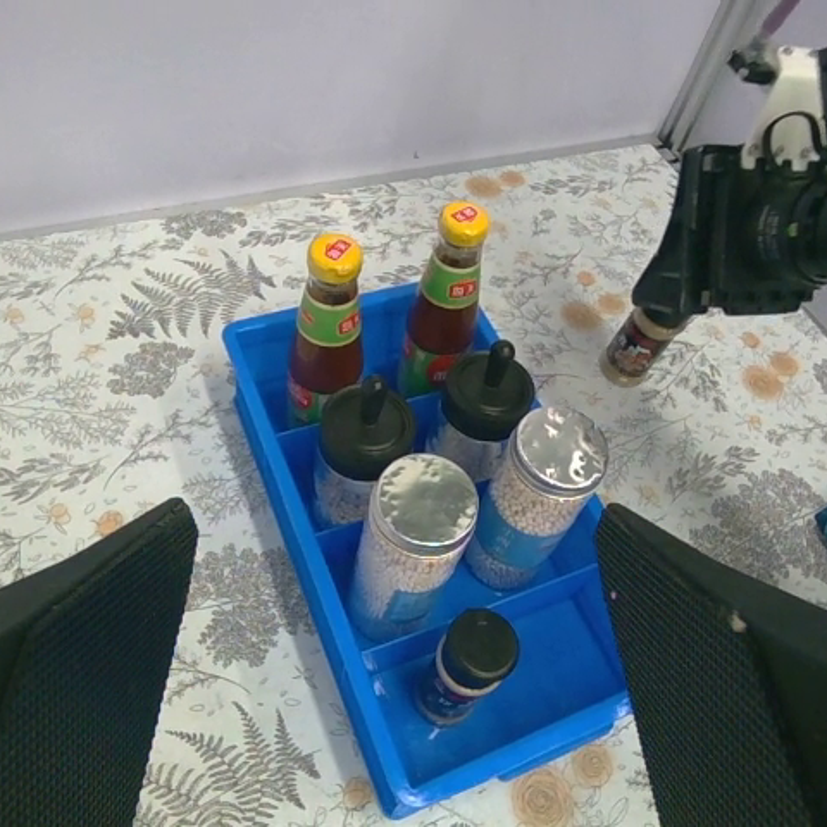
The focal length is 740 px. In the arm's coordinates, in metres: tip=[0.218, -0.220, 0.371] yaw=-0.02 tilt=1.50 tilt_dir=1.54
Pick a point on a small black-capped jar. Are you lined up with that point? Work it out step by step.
Small black-capped jar: pixel (366, 421)
Spot straight below the gripper: (319, 806)
Offset right in the image ~ 0.009 m
Offset up in the image ~ 0.199 m
Image right, in the arm's axes = (cos(yaw), sin(yaw)) = (cos(-0.02), sin(-0.02)) = (1.000, -0.020)
Image up, in the arm's axes = (-sin(yaw), cos(yaw)) = (0.020, 1.000)
Move = offset right * image right + offset up * image up = 0.009 * (1.000, -0.020) + 0.199 * (0.020, 1.000) = (0.013, 0.199) m
Target = tip + move = (0.218, -0.220) + (0.013, 0.199) = (0.231, -0.021) m
Distance to move = sqrt(0.013**2 + 0.199**2) = 0.199 m
Lined up (within 0.02 m)? 0.199 >= 0.02, so no
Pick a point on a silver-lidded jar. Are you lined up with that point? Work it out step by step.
Silver-lidded jar: pixel (422, 503)
Spot straight below the gripper: (319, 806)
Offset right in the image ~ 0.039 m
Offset up in the image ~ 0.124 m
Image right, in the arm's axes = (cos(yaw), sin(yaw)) = (cos(-0.02), sin(-0.02)) = (1.000, -0.020)
Image up, in the arm's axes = (-sin(yaw), cos(yaw)) = (0.020, 1.000)
Move = offset right * image right + offset up * image up = 0.039 * (1.000, -0.020) + 0.124 * (0.020, 1.000) = (0.041, 0.123) m
Target = tip + move = (0.218, -0.220) + (0.041, 0.123) = (0.259, -0.097) m
Distance to move = sqrt(0.041**2 + 0.123**2) = 0.130 m
Lined up (within 0.02 m)? 0.130 >= 0.02, so no
